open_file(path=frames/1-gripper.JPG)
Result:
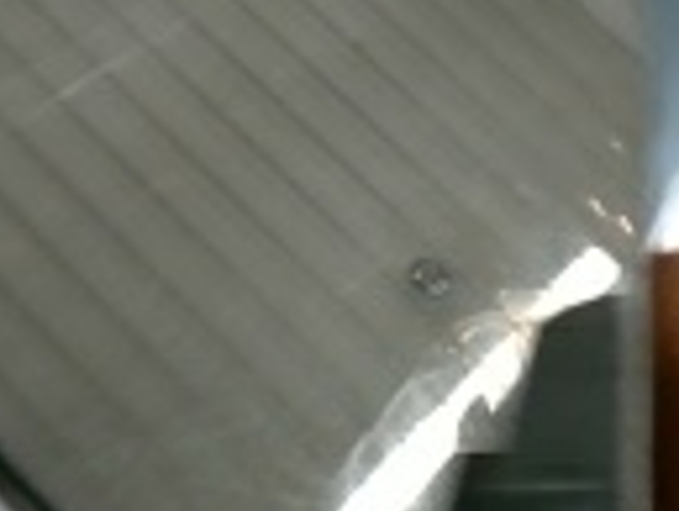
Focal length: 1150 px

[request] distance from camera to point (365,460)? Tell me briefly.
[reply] Measured from the camera, point (365,460) is 20.5 cm away.
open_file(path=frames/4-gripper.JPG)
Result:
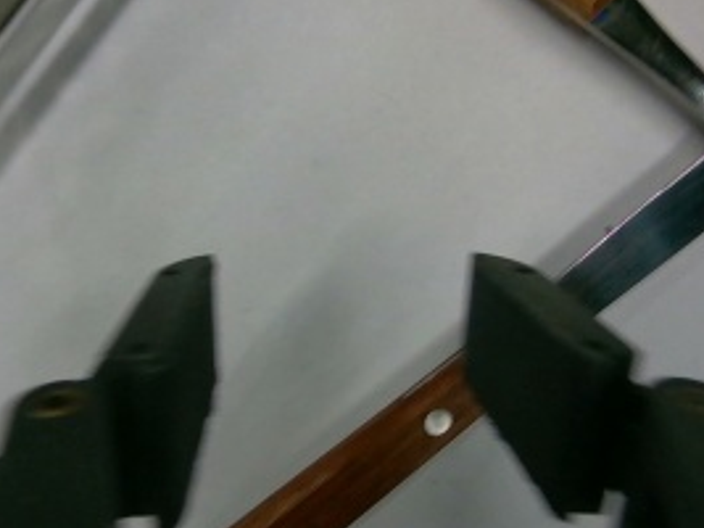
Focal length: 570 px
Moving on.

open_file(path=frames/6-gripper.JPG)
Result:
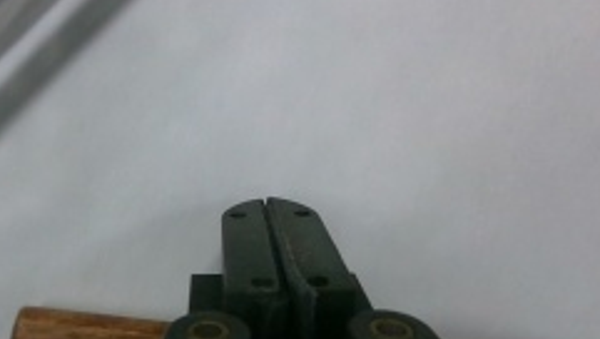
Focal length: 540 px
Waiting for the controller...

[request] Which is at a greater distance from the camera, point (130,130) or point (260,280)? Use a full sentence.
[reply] Given point (130,130) and point (260,280), the farther one from the lens is point (130,130).
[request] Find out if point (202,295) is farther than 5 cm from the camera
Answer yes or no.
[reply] yes
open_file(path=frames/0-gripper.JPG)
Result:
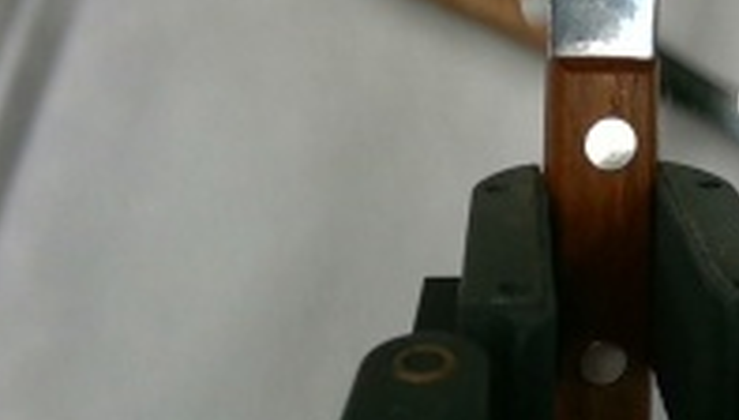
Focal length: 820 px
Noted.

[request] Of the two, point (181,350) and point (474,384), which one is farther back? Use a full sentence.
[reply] When point (181,350) and point (474,384) are compared by camera distance, the farther is point (181,350).
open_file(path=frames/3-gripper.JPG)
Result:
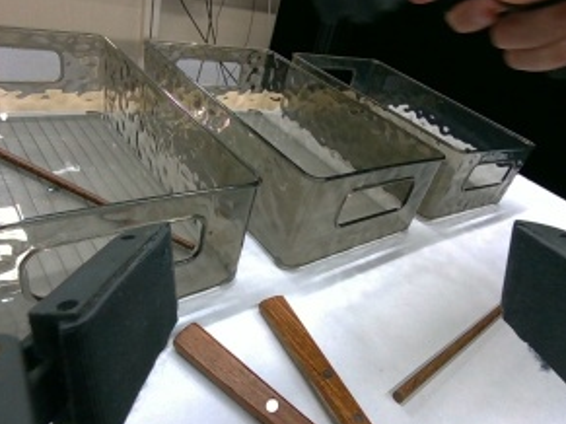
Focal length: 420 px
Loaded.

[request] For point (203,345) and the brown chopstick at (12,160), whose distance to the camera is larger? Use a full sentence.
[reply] Of point (203,345) and the brown chopstick at (12,160), the more remote from the camera is the brown chopstick at (12,160).
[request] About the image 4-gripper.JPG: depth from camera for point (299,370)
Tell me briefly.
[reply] The camera sees point (299,370) at a depth of 13.9 cm.
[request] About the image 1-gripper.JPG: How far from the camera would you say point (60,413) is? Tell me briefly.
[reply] The camera is separated from point (60,413) by 21.2 cm.
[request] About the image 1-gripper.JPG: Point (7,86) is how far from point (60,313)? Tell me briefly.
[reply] The distance of point (60,313) from point (7,86) is about 5.1 cm.
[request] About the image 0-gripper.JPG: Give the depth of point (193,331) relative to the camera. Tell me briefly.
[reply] The z-distance from the camera to point (193,331) is 17.2 cm.
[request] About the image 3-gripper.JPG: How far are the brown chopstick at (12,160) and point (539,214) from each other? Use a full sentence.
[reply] The 3D distance between the brown chopstick at (12,160) and point (539,214) comes to 53.3 cm.
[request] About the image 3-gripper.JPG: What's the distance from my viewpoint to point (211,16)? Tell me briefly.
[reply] Looking through the camera, point (211,16) is about 149.1 cm away.
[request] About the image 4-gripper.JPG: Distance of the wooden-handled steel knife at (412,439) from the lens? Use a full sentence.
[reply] The distance between the lens and the wooden-handled steel knife at (412,439) is 13.6 cm.
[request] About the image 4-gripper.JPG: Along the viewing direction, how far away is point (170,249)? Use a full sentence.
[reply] The distance between the camera and point (170,249) comes out to 14.0 cm.
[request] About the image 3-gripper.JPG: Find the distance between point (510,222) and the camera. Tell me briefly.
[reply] The range from the camera to point (510,222) is 45.0 cm.
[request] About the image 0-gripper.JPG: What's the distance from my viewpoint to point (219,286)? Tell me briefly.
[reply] Point (219,286) has a depth from the camera of 17.1 cm.
